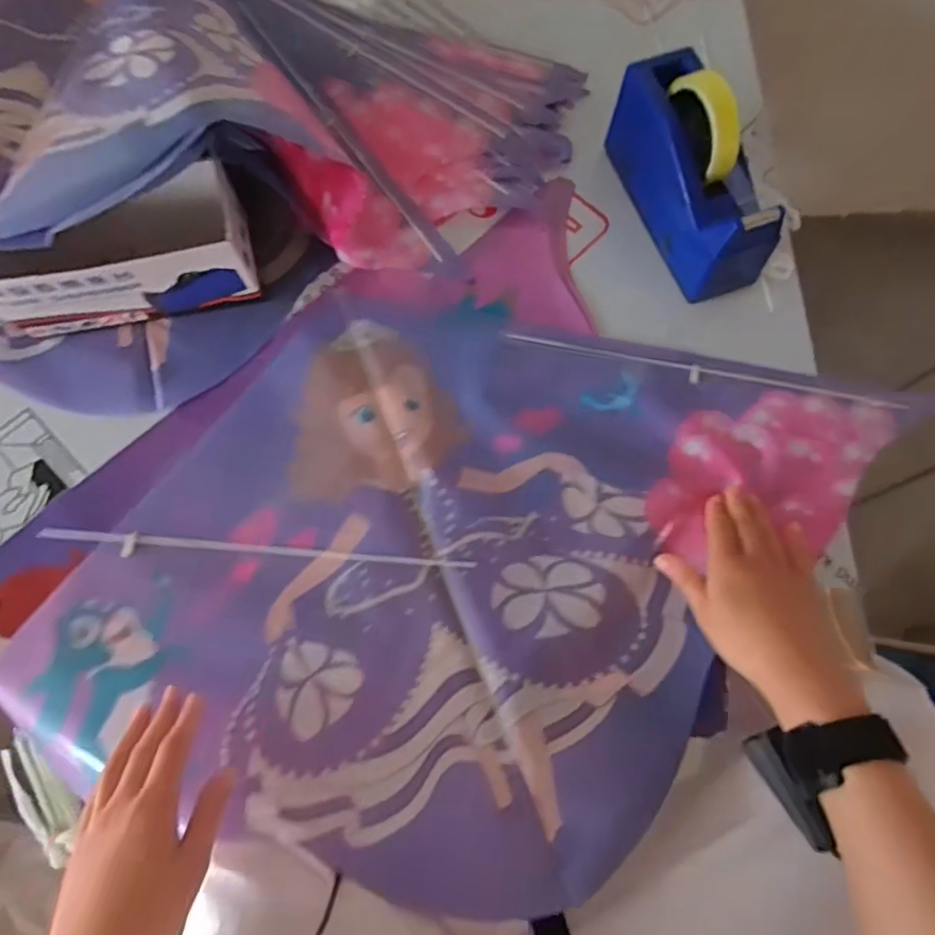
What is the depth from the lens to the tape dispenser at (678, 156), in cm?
56.1
